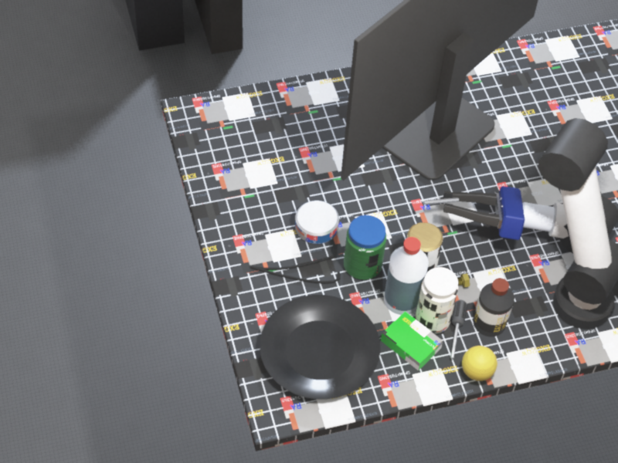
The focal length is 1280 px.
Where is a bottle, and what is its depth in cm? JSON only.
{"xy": [405, 277], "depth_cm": 230.9}
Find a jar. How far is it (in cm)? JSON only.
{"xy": [437, 299], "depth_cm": 229.5}
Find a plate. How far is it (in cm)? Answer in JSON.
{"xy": [320, 346], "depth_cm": 236.1}
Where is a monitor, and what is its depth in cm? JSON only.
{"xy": [421, 75], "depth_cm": 242.7}
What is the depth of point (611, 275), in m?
2.309
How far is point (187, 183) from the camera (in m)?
2.573
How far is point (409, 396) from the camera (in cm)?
231.3
